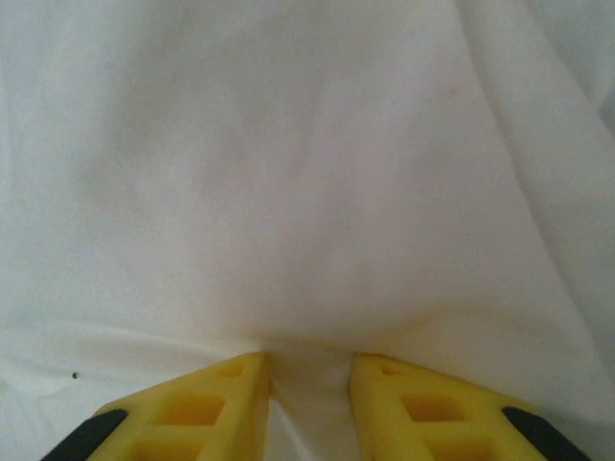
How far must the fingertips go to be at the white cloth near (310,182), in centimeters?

4.6 cm

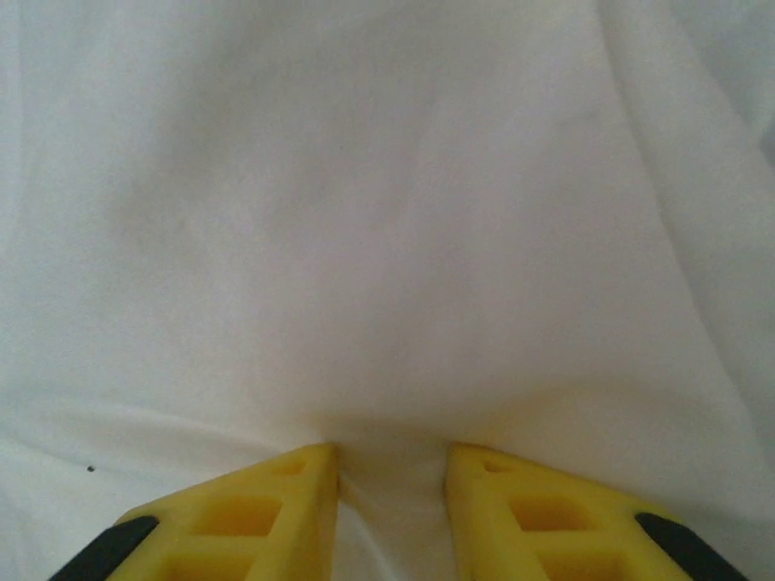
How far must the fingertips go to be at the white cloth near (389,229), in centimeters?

4.6 cm

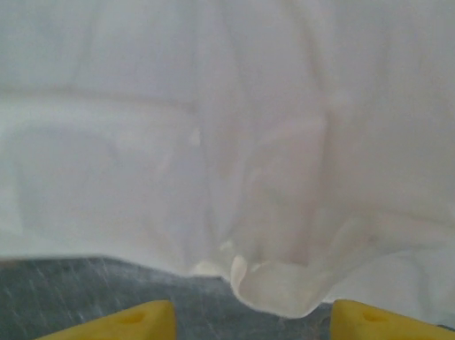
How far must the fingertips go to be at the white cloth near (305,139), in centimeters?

9.8 cm

